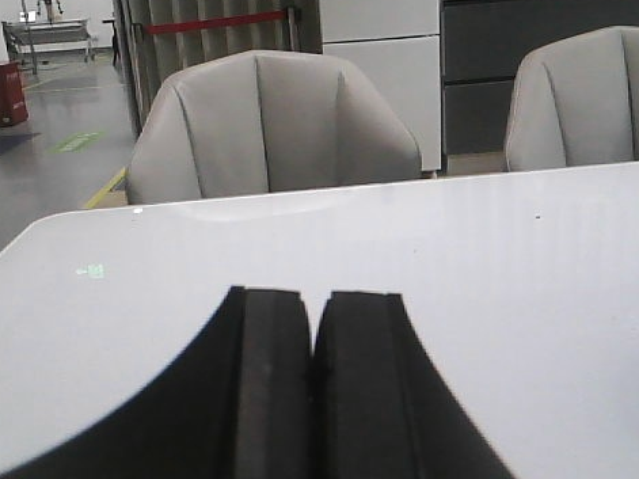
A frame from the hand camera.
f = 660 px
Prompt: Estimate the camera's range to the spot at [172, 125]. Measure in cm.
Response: About 110.2 cm

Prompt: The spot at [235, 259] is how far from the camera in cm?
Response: About 71.0 cm

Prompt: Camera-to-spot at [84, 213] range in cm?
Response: About 90.1 cm

